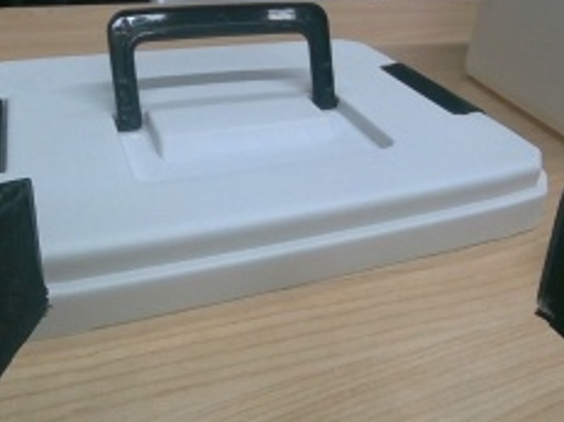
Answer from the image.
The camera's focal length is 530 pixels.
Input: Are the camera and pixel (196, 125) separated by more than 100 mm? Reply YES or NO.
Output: YES
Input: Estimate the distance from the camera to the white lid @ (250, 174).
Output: approximately 198 mm
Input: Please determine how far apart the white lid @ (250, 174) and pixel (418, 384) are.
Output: approximately 90 mm
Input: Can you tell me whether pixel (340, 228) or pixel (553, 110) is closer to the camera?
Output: pixel (340, 228)
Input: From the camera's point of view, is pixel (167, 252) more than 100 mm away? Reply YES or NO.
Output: YES
